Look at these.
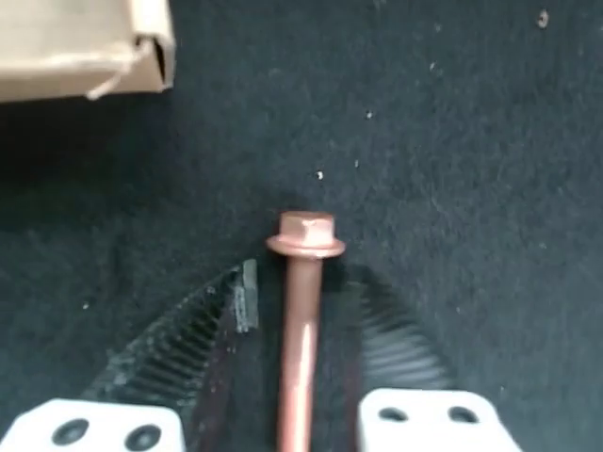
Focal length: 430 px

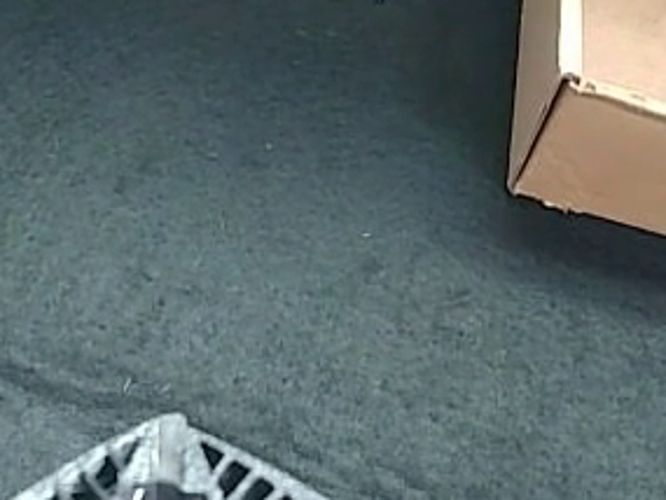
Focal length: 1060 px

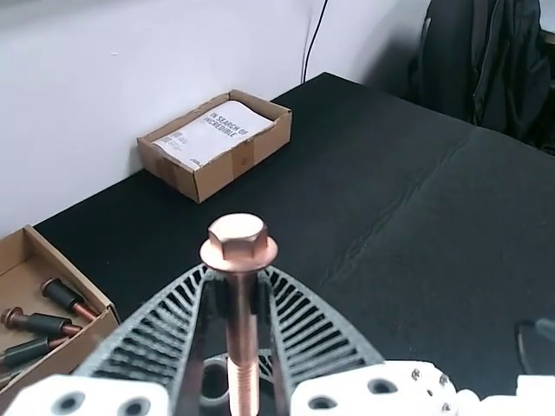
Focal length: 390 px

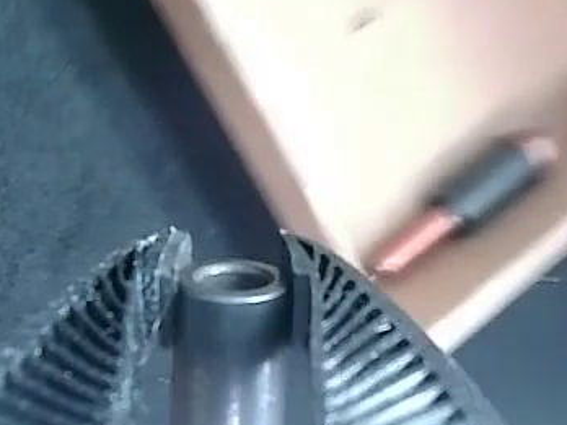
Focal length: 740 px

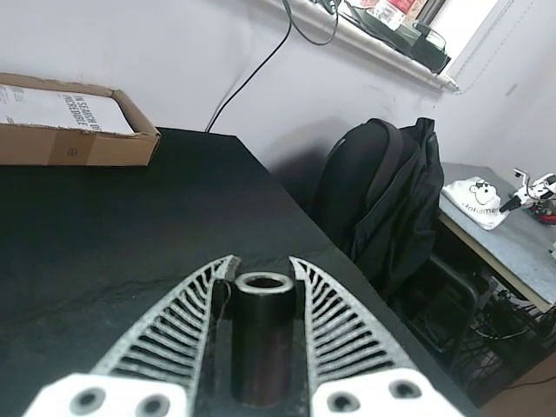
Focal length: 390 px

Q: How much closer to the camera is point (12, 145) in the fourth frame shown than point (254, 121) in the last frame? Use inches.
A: 22.1 inches
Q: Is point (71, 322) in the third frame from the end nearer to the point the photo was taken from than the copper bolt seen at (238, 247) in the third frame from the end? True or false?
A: false
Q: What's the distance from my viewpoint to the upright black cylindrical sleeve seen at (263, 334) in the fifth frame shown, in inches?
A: 4.6 inches
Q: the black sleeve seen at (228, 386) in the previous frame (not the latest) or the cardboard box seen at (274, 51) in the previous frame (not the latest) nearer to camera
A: the black sleeve
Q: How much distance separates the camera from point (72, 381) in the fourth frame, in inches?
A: 3.7 inches
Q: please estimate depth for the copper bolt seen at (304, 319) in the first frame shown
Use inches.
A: 4.7 inches
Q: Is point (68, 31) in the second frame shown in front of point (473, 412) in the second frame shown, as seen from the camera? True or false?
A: false
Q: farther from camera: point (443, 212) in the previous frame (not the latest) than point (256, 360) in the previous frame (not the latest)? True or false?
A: true
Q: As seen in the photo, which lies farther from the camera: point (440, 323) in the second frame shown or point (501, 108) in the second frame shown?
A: point (501, 108) in the second frame shown
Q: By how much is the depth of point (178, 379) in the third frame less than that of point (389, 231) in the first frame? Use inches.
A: 1.9 inches
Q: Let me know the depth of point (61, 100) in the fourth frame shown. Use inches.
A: 8.9 inches
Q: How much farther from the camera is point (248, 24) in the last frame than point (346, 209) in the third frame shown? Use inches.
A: 5.3 inches
